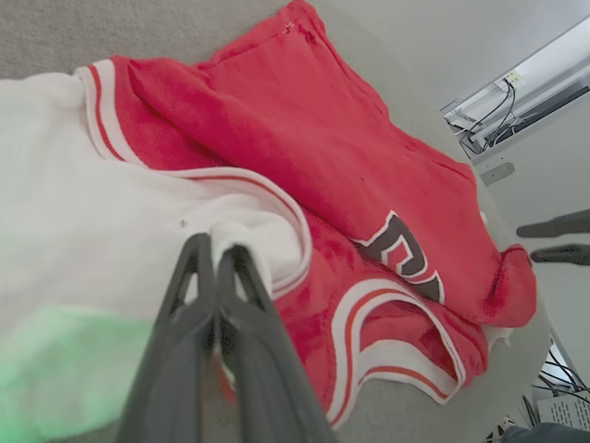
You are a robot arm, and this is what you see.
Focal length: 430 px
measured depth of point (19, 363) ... 9.7 centimetres.
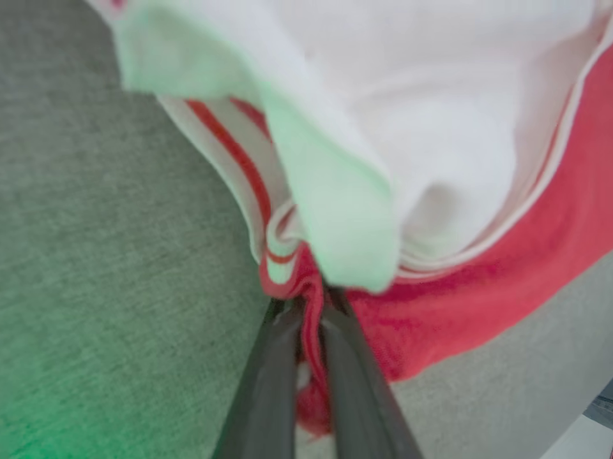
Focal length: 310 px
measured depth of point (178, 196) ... 7.6 centimetres.
